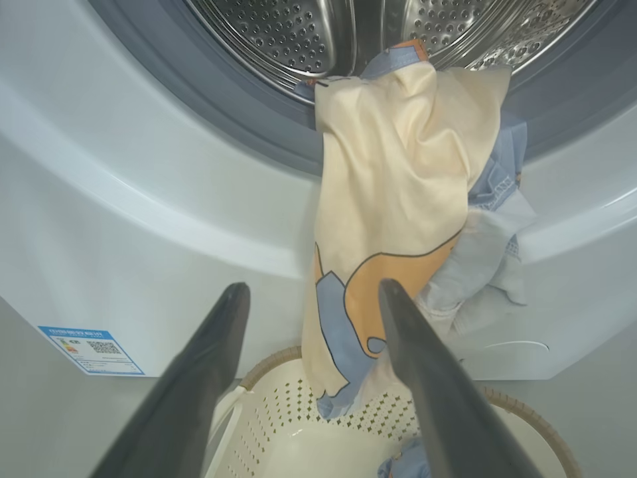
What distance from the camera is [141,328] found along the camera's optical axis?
279mm

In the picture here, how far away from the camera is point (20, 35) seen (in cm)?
12.8

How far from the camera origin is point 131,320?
271mm

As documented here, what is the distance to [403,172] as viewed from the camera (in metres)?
0.165

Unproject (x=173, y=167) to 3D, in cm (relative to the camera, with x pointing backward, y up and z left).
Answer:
(-17.8, 3.9, 7.9)

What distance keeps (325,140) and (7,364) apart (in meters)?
0.479

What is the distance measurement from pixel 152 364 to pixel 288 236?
0.230 m

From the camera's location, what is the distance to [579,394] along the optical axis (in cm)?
41.2

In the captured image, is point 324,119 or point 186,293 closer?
point 324,119

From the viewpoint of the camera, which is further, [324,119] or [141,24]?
[324,119]

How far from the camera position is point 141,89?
0.485ft

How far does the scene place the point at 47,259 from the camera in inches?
8.40

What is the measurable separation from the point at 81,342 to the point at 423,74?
0.361 meters

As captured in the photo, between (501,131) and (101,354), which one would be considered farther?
(101,354)

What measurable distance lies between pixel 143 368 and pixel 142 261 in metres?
0.192

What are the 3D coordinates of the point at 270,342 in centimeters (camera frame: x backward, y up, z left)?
(-29.4, -9.2, 4.3)

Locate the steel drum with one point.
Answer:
[271, 32]

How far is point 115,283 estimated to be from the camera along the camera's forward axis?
232 mm
